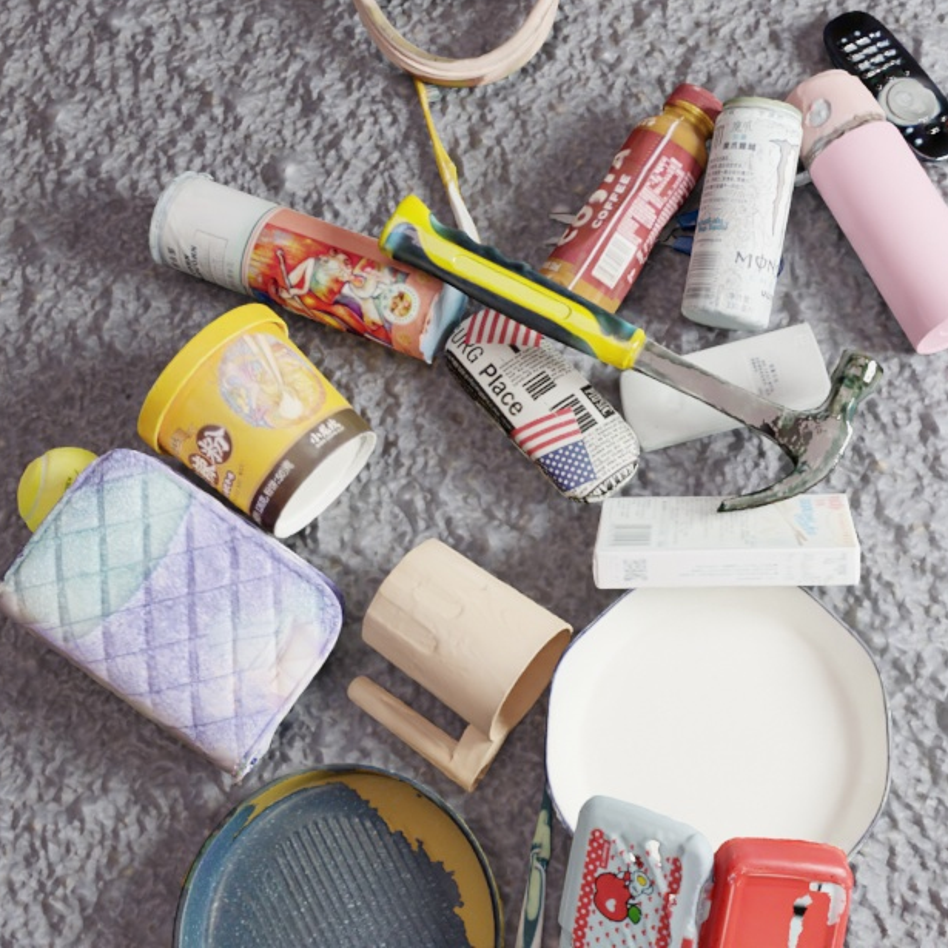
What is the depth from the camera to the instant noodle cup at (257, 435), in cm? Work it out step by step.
Edge pixels: (181, 348), (335, 501)
Physical span across the view ~ 14.1 cm
Span in pixels = sqrt((335 - 181)**2 + (501 - 348)**2) = 217 px
Focal length ~ 1410 px
Depth = focal length * physical span / span in pixels = 1410 * 14.1 / 217 = 91.6 cm
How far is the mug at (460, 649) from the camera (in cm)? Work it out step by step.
Edge pixels: (501, 580), (392, 734)
Physical span across the view ~ 11.7 cm
Span in pixels = sqrt((501 - 392)**2 + (734 - 580)**2) = 189 px
Depth = focal length * physical span / span in pixels = 1410 * 11.7 / 189 = 87.3 cm
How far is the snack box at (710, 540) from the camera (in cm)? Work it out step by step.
Edge pixels: (594, 543), (858, 538)
Physical span across the view ~ 16.2 cm
Span in pixels = sqrt((858 - 594)**2 + (543 - 538)**2) = 264 px
Depth = focal length * physical span / span in pixels = 1410 * 16.2 / 264 = 86.5 cm
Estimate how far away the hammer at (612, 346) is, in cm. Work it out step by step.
Edge pixels: (380, 245), (857, 410)
Physical span across the view ~ 31.7 cm
Span in pixels = sqrt((857 - 380)**2 + (410 - 245)**2) = 505 px
Depth = focal length * physical span / span in pixels = 1410 * 31.7 / 505 = 88.5 cm
